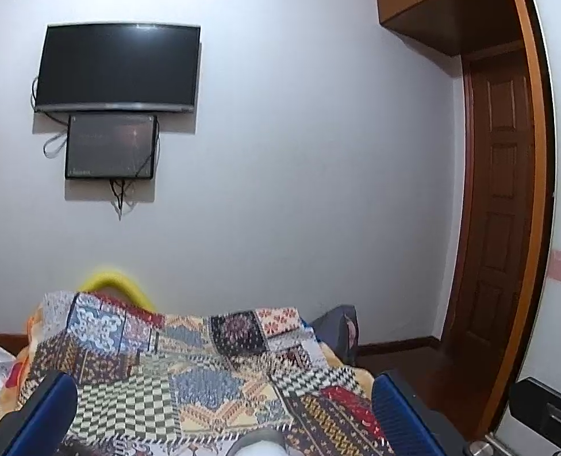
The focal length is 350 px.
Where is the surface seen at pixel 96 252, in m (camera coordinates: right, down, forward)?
(-0.819, 0.094, 1.434)

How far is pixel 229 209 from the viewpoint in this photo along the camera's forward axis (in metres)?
1.645

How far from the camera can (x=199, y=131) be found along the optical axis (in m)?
1.560

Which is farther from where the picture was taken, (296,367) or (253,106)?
(253,106)

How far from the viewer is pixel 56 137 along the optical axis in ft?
4.316

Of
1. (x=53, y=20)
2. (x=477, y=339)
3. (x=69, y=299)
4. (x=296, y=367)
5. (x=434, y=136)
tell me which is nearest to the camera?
(x=69, y=299)

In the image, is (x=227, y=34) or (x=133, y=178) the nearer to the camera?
(x=133, y=178)

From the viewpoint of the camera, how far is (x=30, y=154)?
1.273 metres

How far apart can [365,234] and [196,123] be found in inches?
41.94

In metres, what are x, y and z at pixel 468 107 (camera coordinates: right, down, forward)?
(1.274, -0.825, 2.032)

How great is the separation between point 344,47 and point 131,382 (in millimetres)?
1913

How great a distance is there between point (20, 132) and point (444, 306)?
2.650 meters

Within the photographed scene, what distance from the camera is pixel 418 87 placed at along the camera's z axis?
2007 mm

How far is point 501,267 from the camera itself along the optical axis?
1775 mm

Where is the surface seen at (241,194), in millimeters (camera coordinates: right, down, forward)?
(-183, -161, 1659)

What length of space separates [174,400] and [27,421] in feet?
1.565

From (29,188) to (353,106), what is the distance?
5.486 feet

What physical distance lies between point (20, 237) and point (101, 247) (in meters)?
0.402

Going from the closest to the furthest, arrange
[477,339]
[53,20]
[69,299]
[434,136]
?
[69,299] < [53,20] < [477,339] < [434,136]

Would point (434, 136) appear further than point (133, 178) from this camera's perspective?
Yes

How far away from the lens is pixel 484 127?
192.0cm

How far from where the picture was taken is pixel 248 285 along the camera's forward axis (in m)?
1.720

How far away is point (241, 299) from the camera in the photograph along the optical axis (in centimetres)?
171.5
